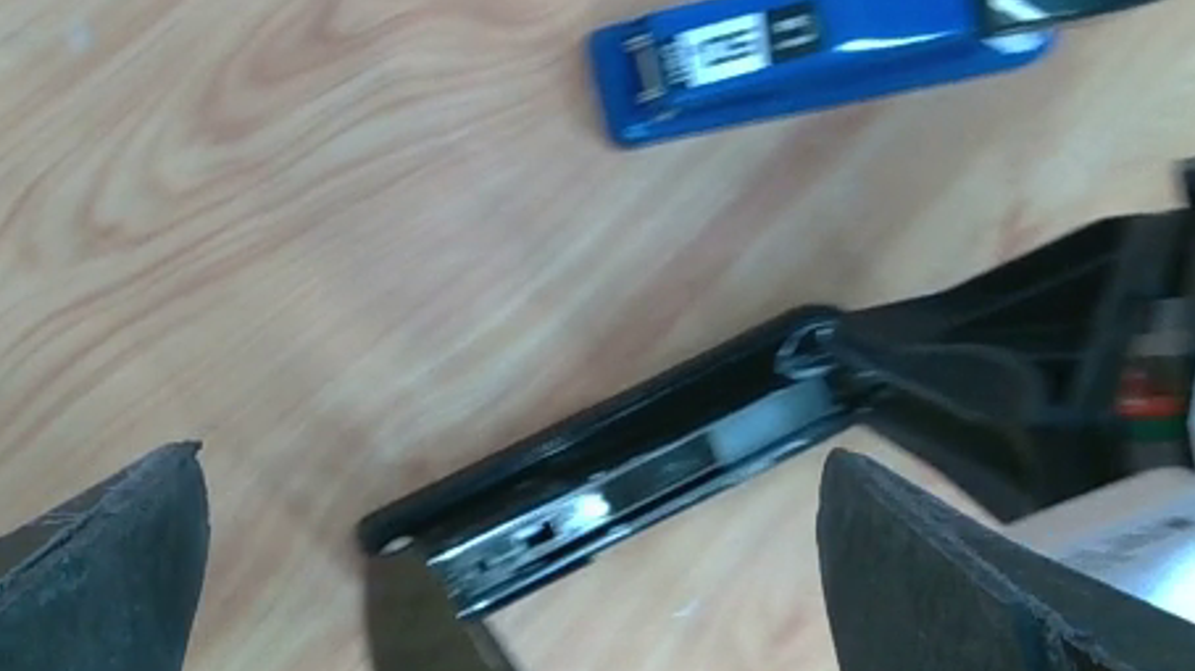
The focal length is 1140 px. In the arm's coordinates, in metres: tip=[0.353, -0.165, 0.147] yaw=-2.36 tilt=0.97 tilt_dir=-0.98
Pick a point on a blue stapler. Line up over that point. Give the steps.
Blue stapler: pixel (938, 17)
Where the gripper would land: (358, 436)
Offset right in the picture ≈ 0.133 m
Offset up in the picture ≈ 0.105 m
Picture right, in the arm's axes = (cos(yaw), sin(yaw)) = (cos(-2.36), sin(-2.36)) = (-0.710, -0.704)
Picture up, in the arm's axes = (-sin(yaw), cos(yaw)) = (0.704, -0.710)
Move = offset right × picture right + offset up × picture up = 0.133 × (-0.710, -0.704) + 0.105 × (0.704, -0.710) = (-0.021, -0.168) m
New position = tip + move = (0.353, -0.165) + (-0.021, -0.168) = (0.332, -0.333) m
Length of the move = √((-0.021)² + (-0.168)²) = 0.169 m
Lined up to begin with (within 0.02 m)? 0.169 ≥ 0.02, so no
